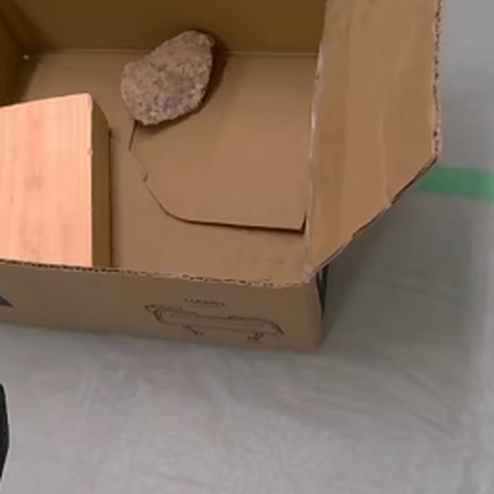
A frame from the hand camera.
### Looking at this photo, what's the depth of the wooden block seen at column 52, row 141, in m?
That's 0.423 meters.

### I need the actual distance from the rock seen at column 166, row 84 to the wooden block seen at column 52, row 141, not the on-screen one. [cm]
roughly 7.9 centimeters

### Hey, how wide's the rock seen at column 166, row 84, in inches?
I'd put it at 2.3 inches.

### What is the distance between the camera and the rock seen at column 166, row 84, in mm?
About 449 millimeters from the camera.

